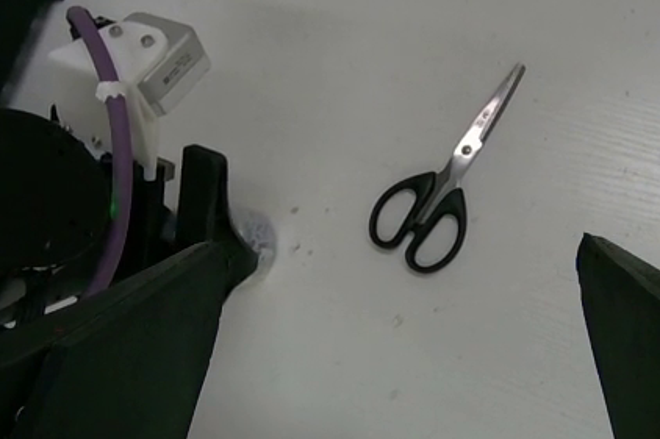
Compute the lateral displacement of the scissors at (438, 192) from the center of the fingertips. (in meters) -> 0.017 m to the right
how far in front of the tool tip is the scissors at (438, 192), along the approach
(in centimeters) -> 17.5 cm
